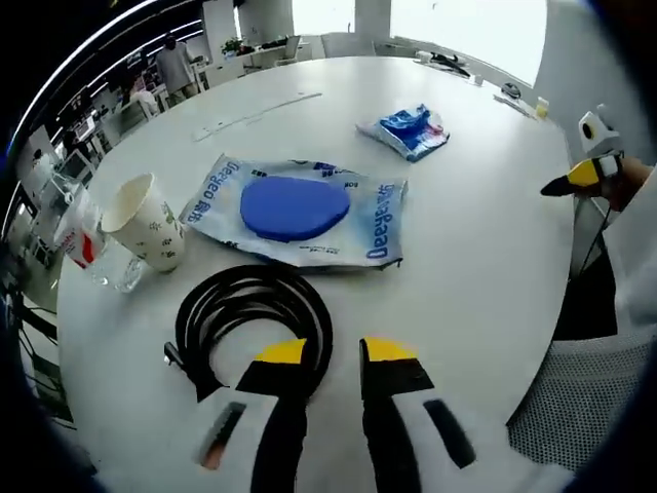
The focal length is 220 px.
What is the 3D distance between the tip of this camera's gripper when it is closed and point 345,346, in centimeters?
2.4

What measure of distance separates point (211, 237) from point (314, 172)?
0.421 ft

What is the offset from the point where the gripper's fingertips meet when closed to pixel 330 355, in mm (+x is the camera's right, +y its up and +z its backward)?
(-1, -22, -4)

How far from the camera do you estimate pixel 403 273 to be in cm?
16.6

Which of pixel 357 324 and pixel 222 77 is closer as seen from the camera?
pixel 357 324

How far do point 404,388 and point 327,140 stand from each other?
11.54 inches

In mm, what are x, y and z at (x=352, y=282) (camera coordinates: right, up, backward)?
(13, -29, -162)

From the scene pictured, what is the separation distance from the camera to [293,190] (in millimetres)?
204

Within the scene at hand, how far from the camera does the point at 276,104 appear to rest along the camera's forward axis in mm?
379

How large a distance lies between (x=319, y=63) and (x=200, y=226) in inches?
37.37

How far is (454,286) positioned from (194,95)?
9.460 ft

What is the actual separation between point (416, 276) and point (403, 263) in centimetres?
1.5

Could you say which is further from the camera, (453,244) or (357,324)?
(453,244)

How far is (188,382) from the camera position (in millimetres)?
114

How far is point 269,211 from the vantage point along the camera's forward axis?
0.188m

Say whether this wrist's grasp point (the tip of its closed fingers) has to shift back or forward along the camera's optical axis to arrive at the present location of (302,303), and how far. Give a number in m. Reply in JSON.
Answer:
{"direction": "forward", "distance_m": 0.023}

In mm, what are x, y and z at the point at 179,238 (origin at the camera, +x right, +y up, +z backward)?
(-146, 5, -165)

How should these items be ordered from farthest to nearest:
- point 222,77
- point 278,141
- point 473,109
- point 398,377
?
point 222,77 → point 473,109 → point 278,141 → point 398,377

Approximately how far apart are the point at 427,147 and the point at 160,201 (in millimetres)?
319

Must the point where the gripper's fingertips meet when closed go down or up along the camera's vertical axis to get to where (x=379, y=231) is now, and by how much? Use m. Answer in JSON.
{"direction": "up", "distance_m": 0.060}

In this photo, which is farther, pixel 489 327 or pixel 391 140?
pixel 391 140

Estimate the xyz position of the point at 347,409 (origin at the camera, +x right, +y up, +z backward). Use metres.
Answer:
(0.008, -0.107, -0.111)

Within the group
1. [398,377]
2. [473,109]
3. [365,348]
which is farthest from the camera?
[473,109]

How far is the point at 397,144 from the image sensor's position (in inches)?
9.66

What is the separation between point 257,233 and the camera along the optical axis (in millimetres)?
177

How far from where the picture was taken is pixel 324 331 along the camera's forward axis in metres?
0.135

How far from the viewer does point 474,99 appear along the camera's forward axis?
509 mm
